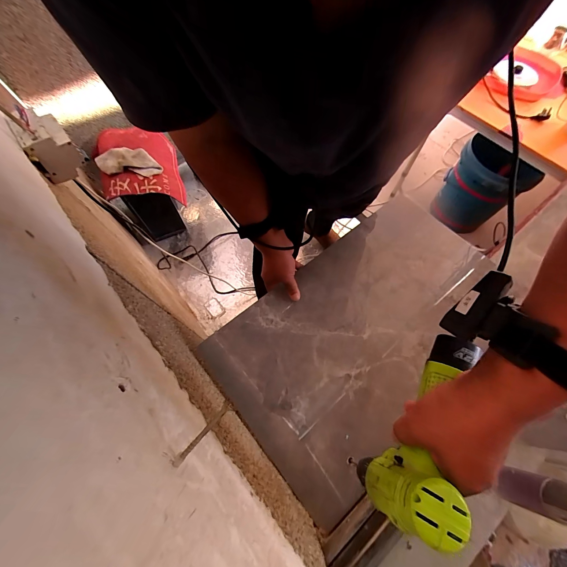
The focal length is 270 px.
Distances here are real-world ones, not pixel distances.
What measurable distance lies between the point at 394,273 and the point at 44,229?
0.564 meters

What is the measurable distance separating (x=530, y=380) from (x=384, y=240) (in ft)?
1.485

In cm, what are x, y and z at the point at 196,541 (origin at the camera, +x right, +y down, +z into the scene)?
(-4.6, 13.6, 14.1)

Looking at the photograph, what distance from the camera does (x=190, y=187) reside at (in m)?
1.376

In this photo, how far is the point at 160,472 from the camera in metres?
0.161

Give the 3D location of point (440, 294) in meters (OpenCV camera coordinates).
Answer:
(0.321, 0.023, 0.547)

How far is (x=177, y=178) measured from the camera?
1.105m

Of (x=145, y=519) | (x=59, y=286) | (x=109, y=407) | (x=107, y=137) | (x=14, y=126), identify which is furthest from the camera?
(x=107, y=137)

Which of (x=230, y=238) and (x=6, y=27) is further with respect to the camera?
(x=230, y=238)

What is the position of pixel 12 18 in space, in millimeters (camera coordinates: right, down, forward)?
(-732, -716, 724)

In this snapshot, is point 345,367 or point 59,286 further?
point 345,367

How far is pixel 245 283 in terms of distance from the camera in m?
1.241

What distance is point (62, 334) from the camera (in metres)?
0.168

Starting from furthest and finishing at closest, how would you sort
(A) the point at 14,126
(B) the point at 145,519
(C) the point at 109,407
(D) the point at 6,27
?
(D) the point at 6,27 > (A) the point at 14,126 > (C) the point at 109,407 > (B) the point at 145,519

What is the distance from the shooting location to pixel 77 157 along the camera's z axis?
473 mm

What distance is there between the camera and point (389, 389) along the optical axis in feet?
1.583

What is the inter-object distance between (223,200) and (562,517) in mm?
565

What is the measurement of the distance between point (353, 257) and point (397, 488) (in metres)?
0.426

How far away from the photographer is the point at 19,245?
0.654 ft

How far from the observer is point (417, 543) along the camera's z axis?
0.397 meters

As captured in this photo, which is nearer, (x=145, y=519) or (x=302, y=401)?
(x=145, y=519)

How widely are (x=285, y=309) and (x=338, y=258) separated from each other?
169mm

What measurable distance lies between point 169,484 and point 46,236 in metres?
0.247
